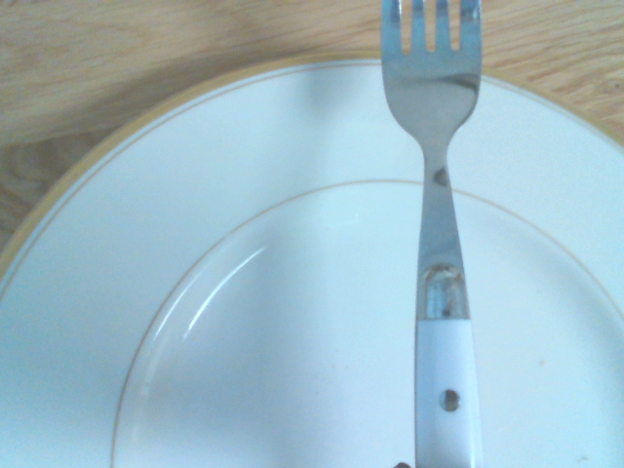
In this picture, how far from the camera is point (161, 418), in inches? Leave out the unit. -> 6.5
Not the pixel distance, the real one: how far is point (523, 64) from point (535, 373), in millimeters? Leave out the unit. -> 113
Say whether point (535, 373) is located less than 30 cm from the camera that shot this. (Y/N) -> Y.
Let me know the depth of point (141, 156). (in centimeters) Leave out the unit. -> 16.0
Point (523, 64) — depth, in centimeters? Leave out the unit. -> 22.3
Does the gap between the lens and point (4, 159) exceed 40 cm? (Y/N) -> N.
